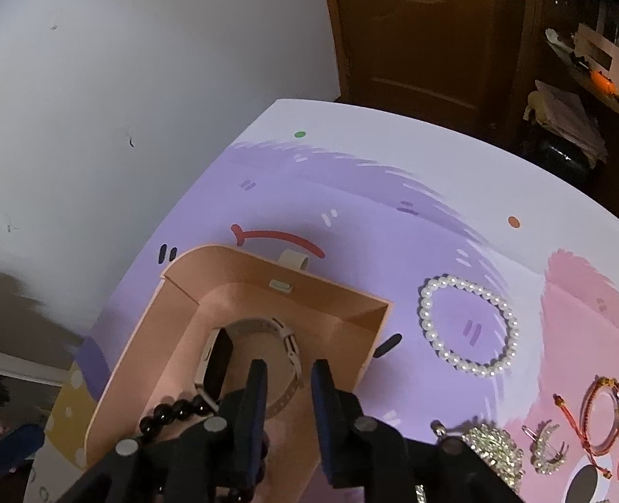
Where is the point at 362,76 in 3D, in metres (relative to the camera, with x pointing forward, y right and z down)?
(1.313, 0.287, -0.919)

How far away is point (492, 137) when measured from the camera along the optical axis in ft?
3.778

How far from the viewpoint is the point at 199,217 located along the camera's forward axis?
255mm

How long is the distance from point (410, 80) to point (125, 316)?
1.483 m

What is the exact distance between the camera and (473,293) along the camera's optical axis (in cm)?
18.2

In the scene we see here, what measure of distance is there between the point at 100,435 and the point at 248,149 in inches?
11.66

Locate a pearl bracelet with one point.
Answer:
(468, 327)

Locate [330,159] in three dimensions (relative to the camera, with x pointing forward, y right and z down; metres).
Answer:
(0.272, 0.021, -0.089)

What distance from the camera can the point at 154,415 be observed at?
0.148 meters

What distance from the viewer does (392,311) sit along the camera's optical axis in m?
0.184

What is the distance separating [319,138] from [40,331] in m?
0.816

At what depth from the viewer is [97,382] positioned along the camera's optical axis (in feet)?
0.582

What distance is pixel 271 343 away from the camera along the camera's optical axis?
0.586ft

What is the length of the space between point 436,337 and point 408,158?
0.173m

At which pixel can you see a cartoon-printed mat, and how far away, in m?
(335,192), 0.247 m

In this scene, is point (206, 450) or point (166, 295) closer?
point (206, 450)

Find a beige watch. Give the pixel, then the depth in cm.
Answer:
(217,359), 15.8 cm

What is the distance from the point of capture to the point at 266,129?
12.57 inches

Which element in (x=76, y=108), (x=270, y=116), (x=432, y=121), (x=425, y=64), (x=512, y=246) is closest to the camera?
(x=512, y=246)

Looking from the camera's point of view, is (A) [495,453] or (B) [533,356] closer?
(A) [495,453]

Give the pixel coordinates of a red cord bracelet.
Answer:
(596, 417)
